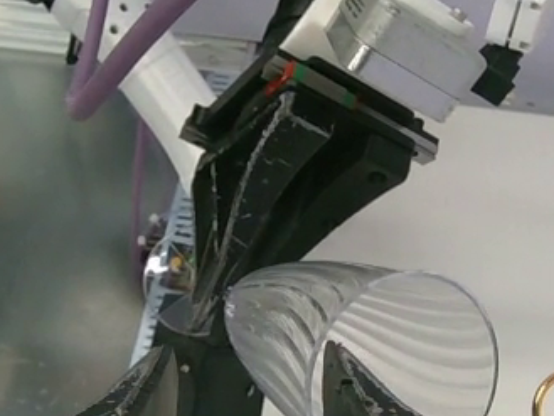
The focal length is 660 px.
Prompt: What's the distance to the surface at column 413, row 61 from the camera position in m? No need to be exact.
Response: 0.21

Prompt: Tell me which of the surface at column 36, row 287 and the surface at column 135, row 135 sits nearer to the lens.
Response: surface at column 36, row 287

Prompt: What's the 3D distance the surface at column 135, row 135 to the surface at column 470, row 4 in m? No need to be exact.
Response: 0.41

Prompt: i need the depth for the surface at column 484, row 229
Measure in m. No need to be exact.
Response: 0.71

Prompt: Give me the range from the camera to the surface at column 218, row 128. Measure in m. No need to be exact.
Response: 0.31

